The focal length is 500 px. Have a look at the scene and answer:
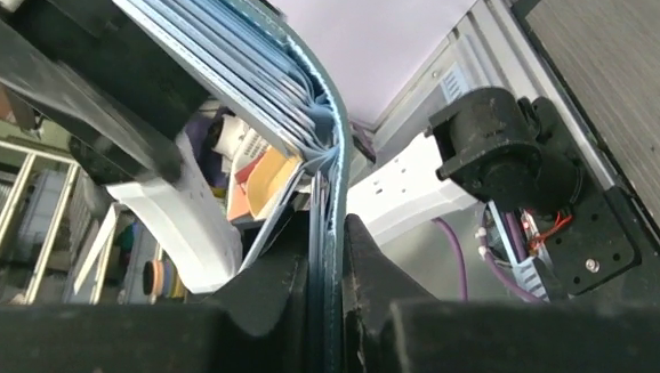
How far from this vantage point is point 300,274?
9.8cm

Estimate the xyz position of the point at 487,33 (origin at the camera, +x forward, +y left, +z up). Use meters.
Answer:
(0.620, -0.201, 0.196)

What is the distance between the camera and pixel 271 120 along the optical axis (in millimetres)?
105

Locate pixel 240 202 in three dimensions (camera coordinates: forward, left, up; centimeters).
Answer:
(99.2, 17.9, -3.1)

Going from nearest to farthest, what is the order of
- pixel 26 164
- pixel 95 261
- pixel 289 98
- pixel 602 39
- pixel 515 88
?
1. pixel 289 98
2. pixel 602 39
3. pixel 515 88
4. pixel 95 261
5. pixel 26 164

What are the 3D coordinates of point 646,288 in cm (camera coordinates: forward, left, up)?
(37.5, -24.2, -7.7)

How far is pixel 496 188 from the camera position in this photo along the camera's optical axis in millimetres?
392

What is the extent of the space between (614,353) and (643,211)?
0.439 meters

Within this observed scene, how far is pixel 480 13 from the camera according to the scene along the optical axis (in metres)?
0.643

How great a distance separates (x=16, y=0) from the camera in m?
0.195

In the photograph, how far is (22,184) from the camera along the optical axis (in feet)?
11.658

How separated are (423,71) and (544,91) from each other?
9.26 inches

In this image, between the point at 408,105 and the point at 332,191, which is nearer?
the point at 332,191

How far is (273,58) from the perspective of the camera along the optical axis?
10.7 centimetres

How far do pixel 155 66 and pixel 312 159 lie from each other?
0.471ft

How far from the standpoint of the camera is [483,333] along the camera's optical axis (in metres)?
0.033

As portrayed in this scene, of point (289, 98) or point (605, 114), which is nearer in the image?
point (289, 98)

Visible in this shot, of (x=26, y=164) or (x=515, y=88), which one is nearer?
(x=515, y=88)

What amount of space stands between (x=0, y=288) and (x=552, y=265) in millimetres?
3801

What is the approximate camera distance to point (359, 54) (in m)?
0.707

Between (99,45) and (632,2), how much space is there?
0.463m

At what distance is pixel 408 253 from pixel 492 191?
268mm

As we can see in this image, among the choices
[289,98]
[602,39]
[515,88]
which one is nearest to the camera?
[289,98]
